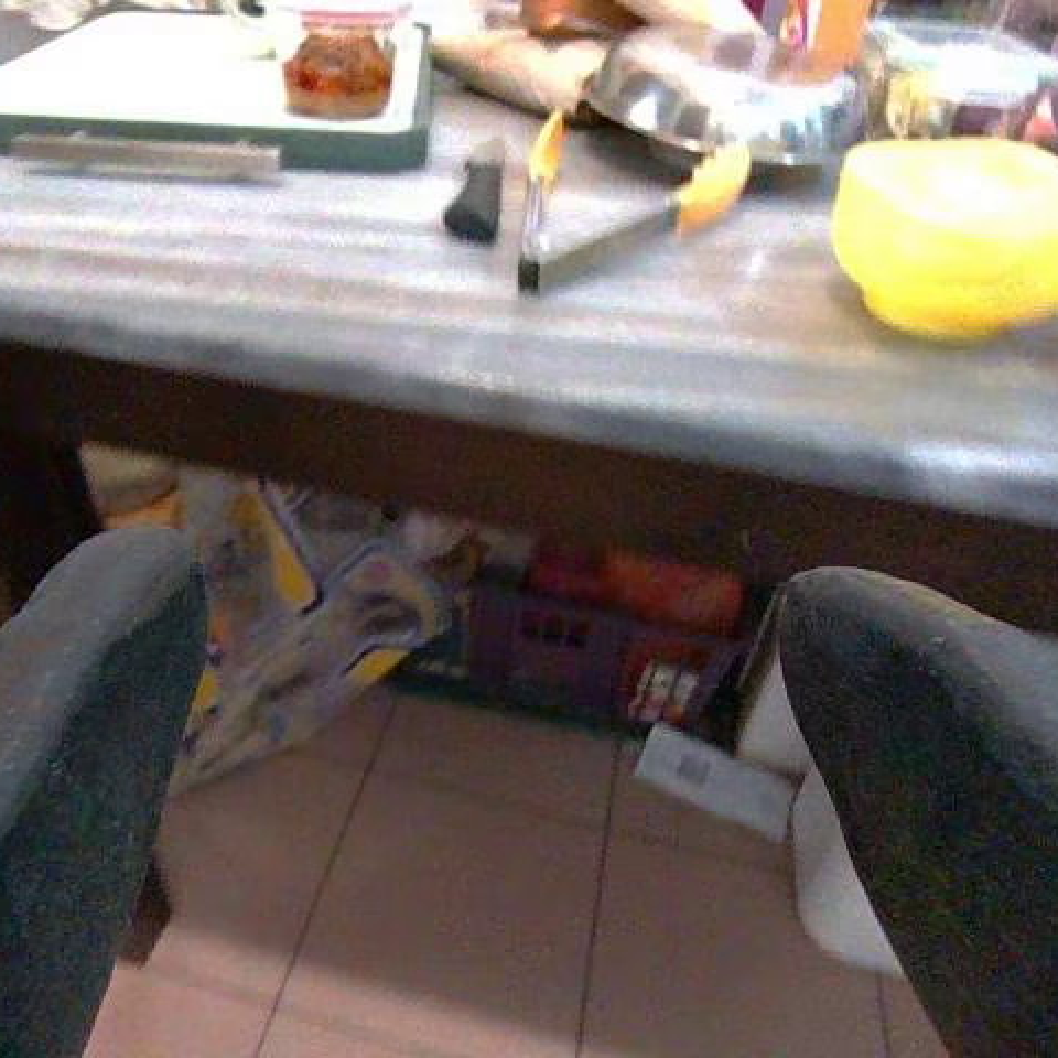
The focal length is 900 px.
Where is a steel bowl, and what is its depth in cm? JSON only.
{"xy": [691, 87], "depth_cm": 48.4}
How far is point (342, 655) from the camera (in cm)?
91.2
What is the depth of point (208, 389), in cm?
38.5
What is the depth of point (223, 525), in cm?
92.4
